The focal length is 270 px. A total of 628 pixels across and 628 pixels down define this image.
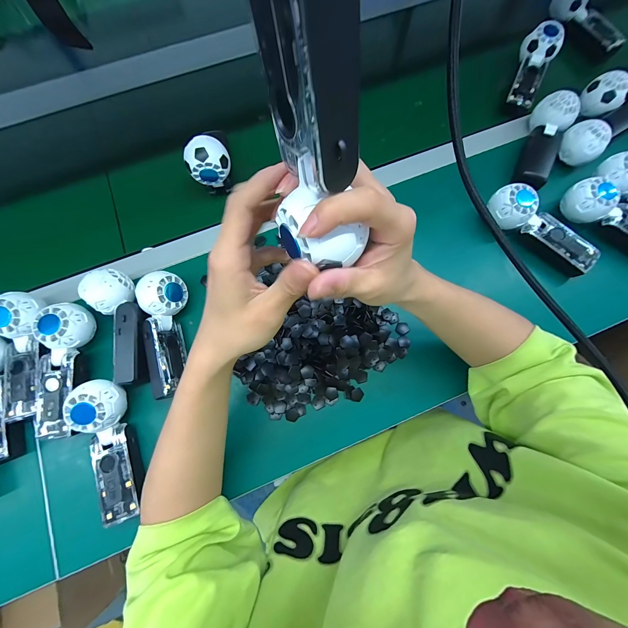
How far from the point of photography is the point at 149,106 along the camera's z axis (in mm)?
731

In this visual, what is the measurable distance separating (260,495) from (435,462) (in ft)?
1.072

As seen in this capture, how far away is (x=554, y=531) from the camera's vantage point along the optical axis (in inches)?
7.97

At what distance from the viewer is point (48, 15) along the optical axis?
0.194 meters

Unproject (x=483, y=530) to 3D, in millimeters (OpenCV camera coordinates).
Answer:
(139, 179, 226)

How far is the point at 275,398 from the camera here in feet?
1.249

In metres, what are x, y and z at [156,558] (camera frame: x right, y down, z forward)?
(-0.147, 0.228, 0.256)

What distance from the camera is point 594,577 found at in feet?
0.568

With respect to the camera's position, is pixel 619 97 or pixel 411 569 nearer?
pixel 411 569

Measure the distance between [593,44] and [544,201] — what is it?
34.2cm

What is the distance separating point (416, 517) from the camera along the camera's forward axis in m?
0.262

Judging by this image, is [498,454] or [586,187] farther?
[586,187]

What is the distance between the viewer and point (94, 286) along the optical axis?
360 millimetres

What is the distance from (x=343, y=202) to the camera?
0.150m

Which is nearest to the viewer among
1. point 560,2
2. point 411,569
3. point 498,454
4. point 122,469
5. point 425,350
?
point 411,569

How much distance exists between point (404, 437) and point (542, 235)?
1.272 ft

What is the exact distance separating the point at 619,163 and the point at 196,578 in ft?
2.483

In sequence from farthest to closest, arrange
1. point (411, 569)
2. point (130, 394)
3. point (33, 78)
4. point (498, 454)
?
point (33, 78), point (130, 394), point (498, 454), point (411, 569)

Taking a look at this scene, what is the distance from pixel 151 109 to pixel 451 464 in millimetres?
1039

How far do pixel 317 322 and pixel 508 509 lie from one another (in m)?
0.275

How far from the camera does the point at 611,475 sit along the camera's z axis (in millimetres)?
209

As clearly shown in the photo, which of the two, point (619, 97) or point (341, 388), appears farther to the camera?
point (619, 97)

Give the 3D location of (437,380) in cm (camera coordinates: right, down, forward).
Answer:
(20.1, 10.8, 44.5)
